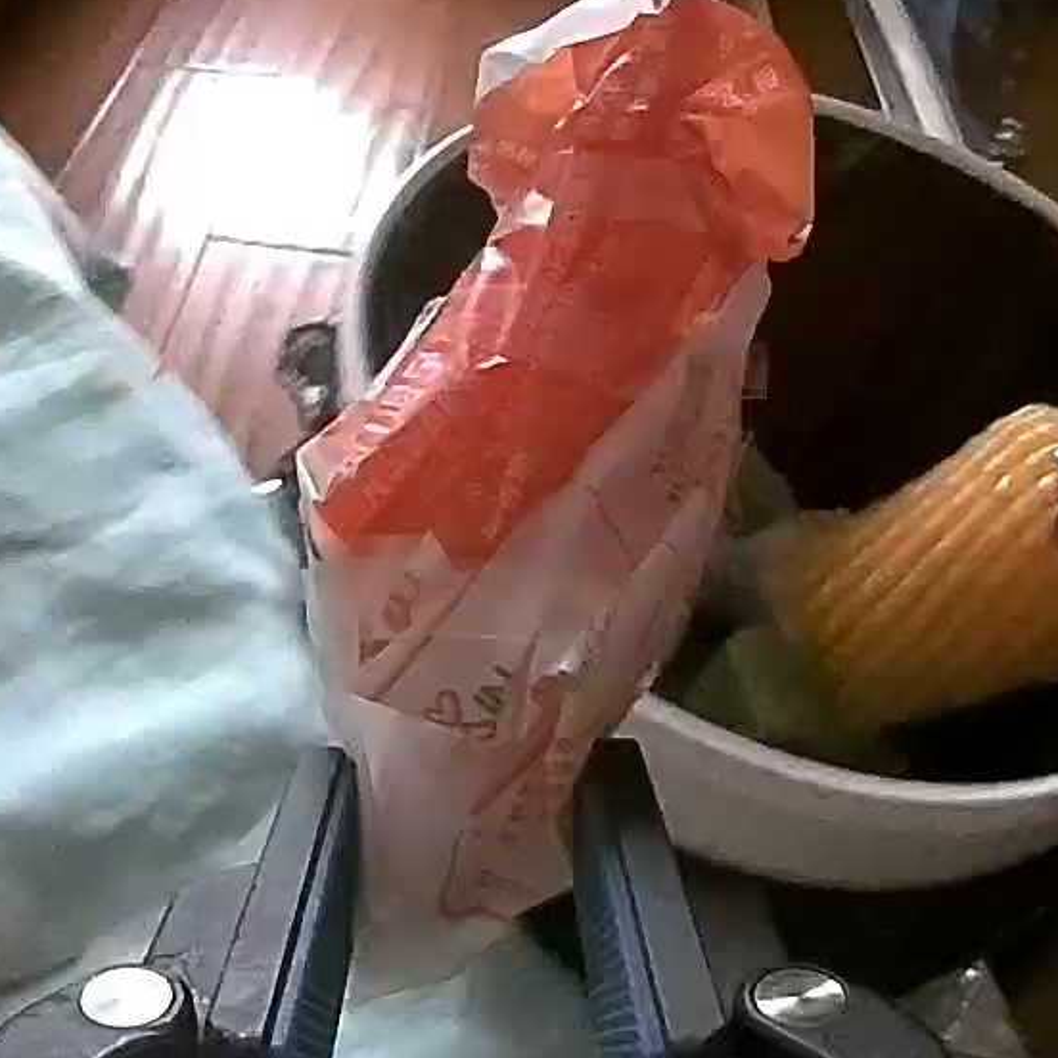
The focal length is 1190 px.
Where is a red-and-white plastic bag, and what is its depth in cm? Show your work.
Pixel: (516, 505)
Edges: (377, 380), (713, 534)
Size in pixels = √((713 - 377)² + (534 - 380)²) = 370 px
True size ≈ 3.6 cm
Distance from the camera = focal length × true size / size in pixels = 1190 × 3.6 / 370 = 11.6 cm
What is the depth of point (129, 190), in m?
1.081
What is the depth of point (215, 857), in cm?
18.1
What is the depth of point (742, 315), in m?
0.117
